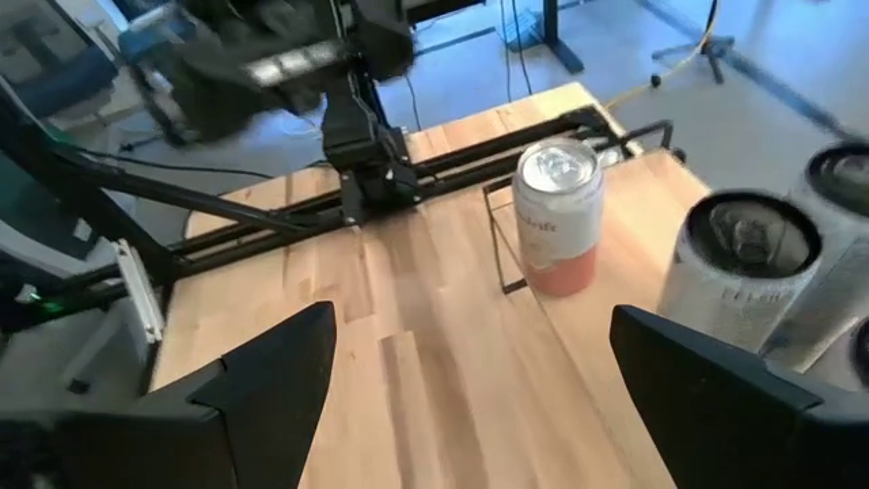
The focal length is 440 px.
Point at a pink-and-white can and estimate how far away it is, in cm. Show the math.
Position in the image: (557, 216)
Edge pixels: (516, 217), (602, 217)
Size in pixels = 602 - 516 = 86 px
Physical size ≈ 6.1 cm
Distance = focal length × physical size / size in pixels = 440 × 6.1 / 86 = 31.2 cm
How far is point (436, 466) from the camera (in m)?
0.45
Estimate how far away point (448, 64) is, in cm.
271.7
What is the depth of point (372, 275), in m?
0.64
